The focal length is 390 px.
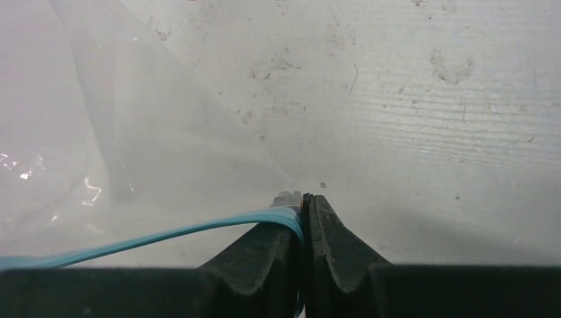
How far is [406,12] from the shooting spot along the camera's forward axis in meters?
0.22

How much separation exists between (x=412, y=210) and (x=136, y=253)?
0.777ft

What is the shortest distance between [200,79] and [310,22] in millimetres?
101

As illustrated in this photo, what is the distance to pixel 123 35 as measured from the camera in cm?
36.0

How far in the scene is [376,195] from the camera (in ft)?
0.76

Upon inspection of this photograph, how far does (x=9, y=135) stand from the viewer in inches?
18.08

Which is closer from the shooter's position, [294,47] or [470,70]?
[470,70]

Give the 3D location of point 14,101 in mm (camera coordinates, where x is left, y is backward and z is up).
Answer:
(296, -457, 64)

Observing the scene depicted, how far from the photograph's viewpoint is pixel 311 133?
0.26 m

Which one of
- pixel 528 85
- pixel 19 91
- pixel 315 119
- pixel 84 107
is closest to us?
pixel 528 85

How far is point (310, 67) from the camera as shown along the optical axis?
258 mm

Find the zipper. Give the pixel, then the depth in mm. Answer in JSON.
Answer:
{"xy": [110, 250], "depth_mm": 349}

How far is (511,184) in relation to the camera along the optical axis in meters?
0.19

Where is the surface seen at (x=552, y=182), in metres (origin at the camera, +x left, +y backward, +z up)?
(-0.135, -0.183, -0.012)

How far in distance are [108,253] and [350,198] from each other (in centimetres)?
22.8

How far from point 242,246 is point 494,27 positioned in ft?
0.61

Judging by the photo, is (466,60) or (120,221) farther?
(120,221)

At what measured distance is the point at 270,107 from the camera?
0.897 feet
